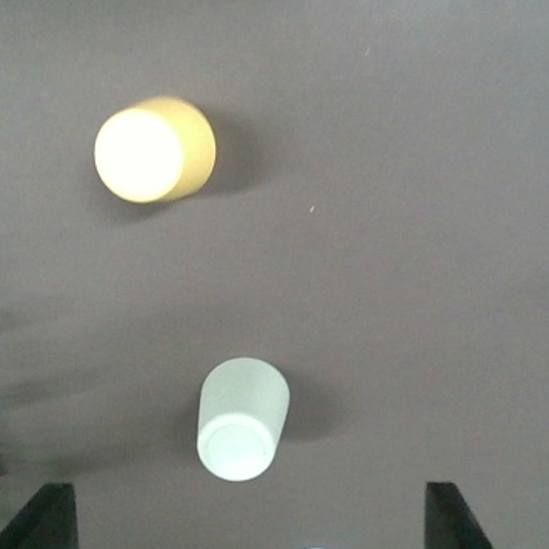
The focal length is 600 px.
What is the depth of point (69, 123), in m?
0.449
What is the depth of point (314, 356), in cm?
50.2
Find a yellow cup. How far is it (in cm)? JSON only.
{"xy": [156, 146], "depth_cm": 37.1}
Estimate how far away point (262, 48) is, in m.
0.431
